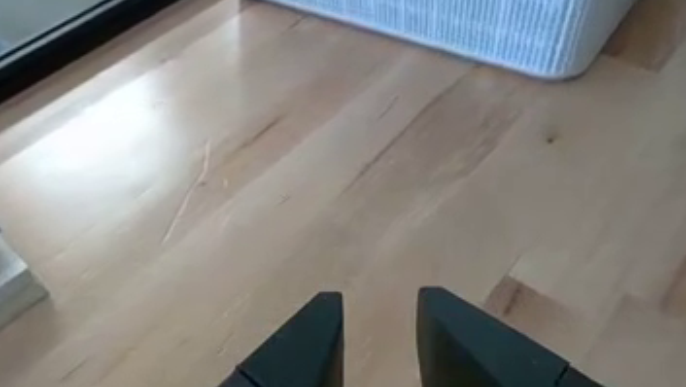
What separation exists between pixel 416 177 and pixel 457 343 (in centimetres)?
25.4

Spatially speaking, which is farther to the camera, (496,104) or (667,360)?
(496,104)

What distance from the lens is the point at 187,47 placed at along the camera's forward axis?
437mm

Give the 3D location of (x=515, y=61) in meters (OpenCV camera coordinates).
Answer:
(0.103, -0.079, 0.384)

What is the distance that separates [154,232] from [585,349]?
0.675 ft

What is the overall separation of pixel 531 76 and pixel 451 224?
13.5 cm

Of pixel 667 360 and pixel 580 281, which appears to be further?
pixel 580 281

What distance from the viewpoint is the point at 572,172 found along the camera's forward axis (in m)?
0.330

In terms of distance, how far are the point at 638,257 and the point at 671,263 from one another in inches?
0.55

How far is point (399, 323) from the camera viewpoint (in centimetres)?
26.8

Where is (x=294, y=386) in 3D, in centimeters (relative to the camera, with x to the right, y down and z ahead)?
(-0.5, 2.1, 6.8)

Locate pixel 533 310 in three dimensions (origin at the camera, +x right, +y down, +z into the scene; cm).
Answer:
(8.1, 5.0, 27.1)

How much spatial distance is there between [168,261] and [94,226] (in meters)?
0.050

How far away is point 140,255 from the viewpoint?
0.990 feet

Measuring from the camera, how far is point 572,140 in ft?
1.139

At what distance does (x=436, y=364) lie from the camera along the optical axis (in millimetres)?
91

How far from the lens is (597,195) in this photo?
317mm

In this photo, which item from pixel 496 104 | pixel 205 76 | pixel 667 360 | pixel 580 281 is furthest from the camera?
pixel 205 76

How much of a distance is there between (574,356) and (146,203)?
0.714ft

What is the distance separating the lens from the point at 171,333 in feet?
0.885

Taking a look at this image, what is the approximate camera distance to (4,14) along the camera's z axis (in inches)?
86.60

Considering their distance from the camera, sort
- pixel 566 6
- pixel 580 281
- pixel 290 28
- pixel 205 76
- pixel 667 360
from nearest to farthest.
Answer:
pixel 667 360, pixel 580 281, pixel 566 6, pixel 205 76, pixel 290 28

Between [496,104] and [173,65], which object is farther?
[173,65]
